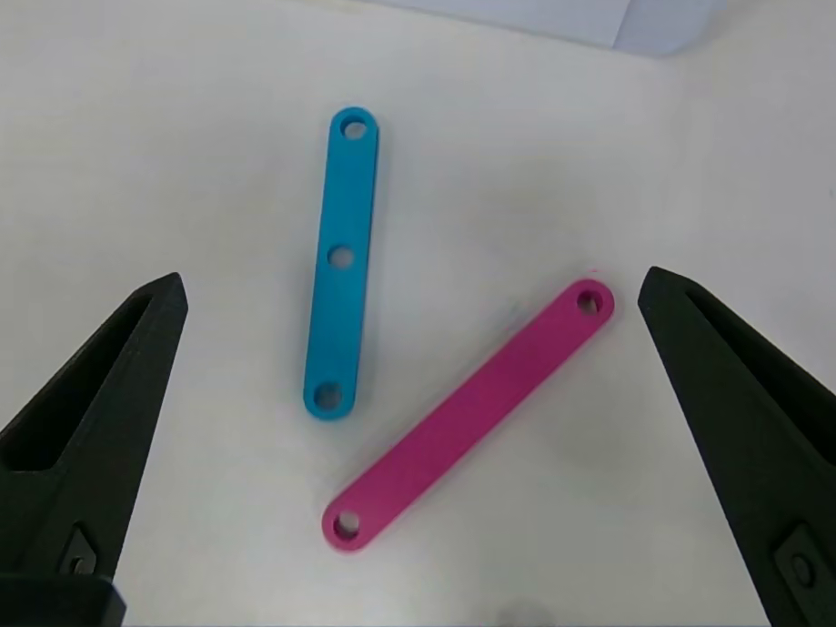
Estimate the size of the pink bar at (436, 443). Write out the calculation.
Real size: about 12.7 cm
Endpoints: (328, 542), (607, 288)
Size in pixels = sqrt((607 - 328)^2 + (542 - 288)^2) = 377 px
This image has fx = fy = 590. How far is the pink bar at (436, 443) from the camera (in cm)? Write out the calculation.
Distance from the camera = focal length * real size / size in pixels = 590 * 12.7 / 377 = 19.9 cm
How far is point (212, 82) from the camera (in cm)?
24.0
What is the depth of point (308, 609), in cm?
19.8
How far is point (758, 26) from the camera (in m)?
0.229
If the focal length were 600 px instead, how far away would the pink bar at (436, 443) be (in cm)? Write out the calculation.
Distance from the camera = focal length * real size / size in pixels = 600 * 12.7 / 377 = 20.2 cm
